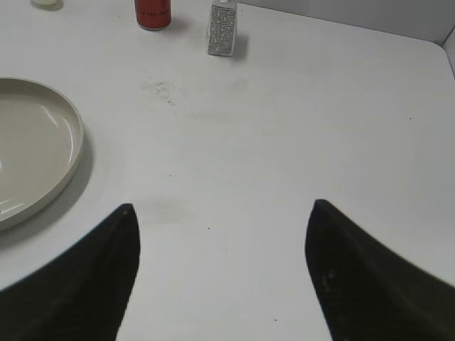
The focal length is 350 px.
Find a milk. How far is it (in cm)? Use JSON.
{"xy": [222, 30], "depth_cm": 51.9}
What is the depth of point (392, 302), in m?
0.07
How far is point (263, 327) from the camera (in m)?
0.30
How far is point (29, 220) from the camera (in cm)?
35.9
